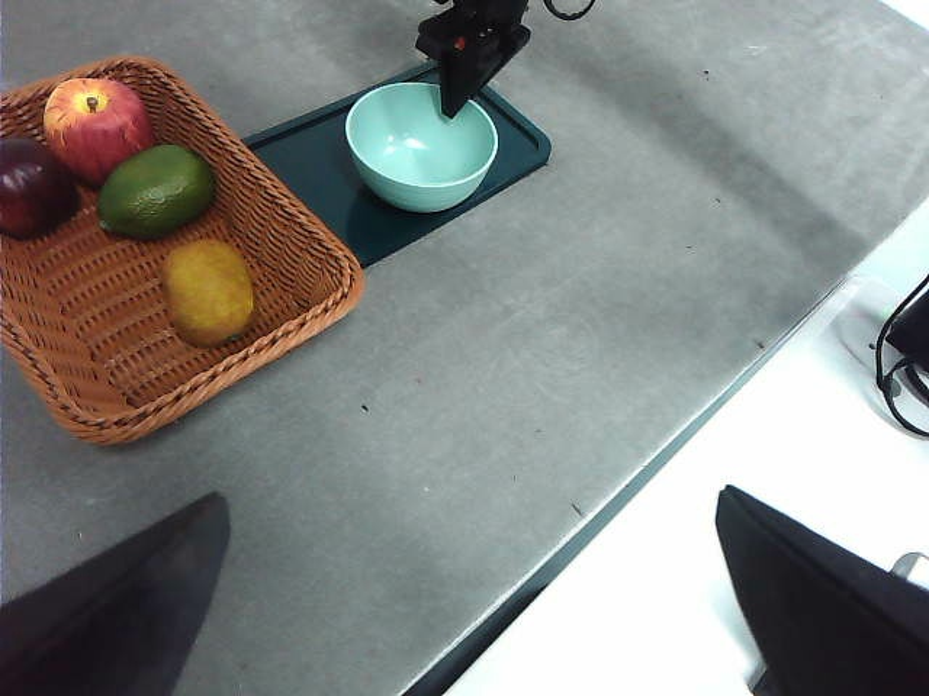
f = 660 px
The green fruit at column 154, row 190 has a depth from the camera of 452 mm.
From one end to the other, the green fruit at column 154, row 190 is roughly 82 mm.
